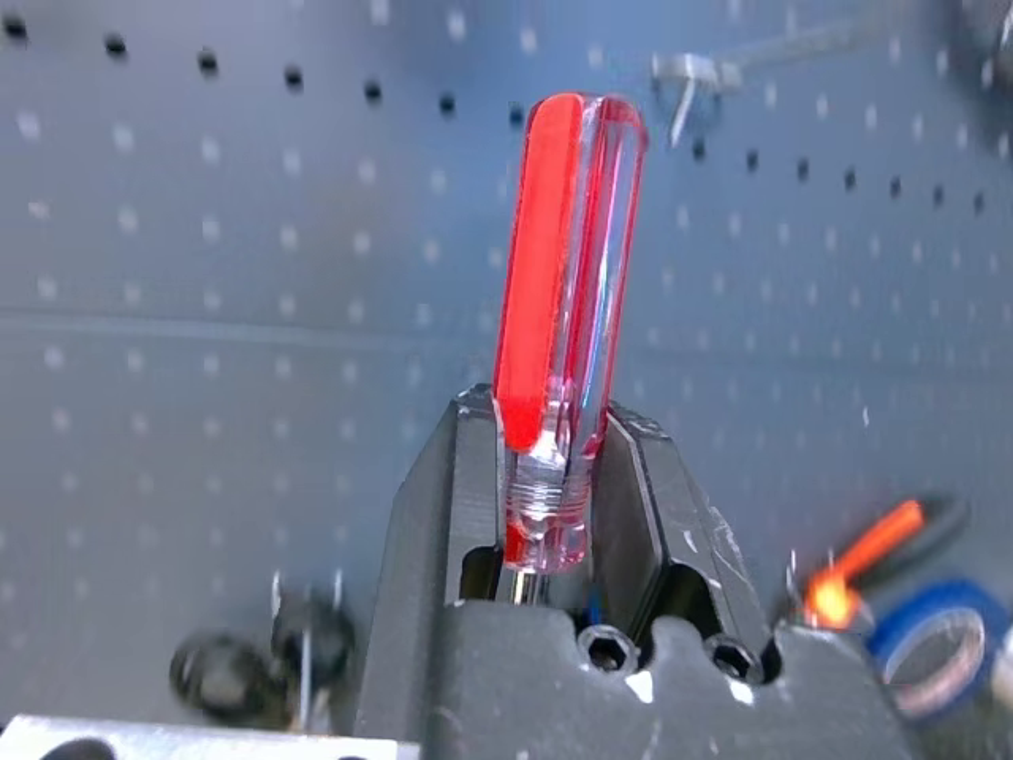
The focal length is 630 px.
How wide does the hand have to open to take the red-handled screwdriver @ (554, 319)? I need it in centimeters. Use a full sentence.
To fit around the red-handled screwdriver @ (554, 319), the fingers should spread 2 centimeters.
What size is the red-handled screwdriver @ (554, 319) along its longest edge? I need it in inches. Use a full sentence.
The longest visible dimension of the red-handled screwdriver @ (554, 319) is 3 inches.
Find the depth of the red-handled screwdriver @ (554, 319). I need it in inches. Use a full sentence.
Seen from the camera, the red-handled screwdriver @ (554, 319) lies at a depth of 4 inches.
